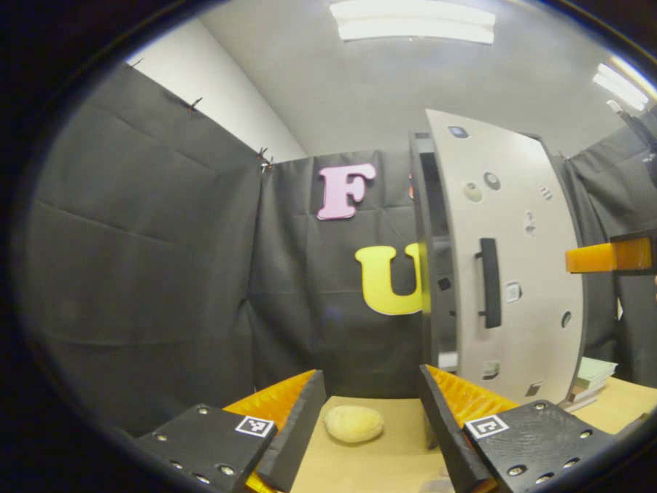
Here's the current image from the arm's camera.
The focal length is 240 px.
Can you tell how far pixel (x=402, y=329) is from the camera?
(a) 79.5 cm
(b) 42.0 cm
(a)
does pixel (x=456, y=253) sit further than 80 cm away from the lens
(a) No
(b) Yes
(a)
How far is pixel (x=355, y=116) from me, looking through this camera?
(a) 751.7 cm
(b) 233.7 cm
(c) 130.3 cm
(d) 419.2 cm
(b)
If you measured from the camera, would pixel (x=190, y=314) or pixel (x=528, y=327) be closer?
(a) pixel (x=190, y=314)
(b) pixel (x=528, y=327)
(b)
Estimate the real-world distance between pixel (x=402, y=329) and pixel (x=456, y=253).
(a) 30.5 cm
(b) 59.8 cm
(b)
Depth-wise, pixel (x=204, y=377) or pixel (x=270, y=346): which comes first?
(a) pixel (x=204, y=377)
(b) pixel (x=270, y=346)
(a)
For the log: distance between pixel (x=528, y=327) and pixel (x=190, y=314)?
(a) 96.9 cm
(b) 11.5 cm
(c) 23.4 cm
(d) 47.6 cm
(a)
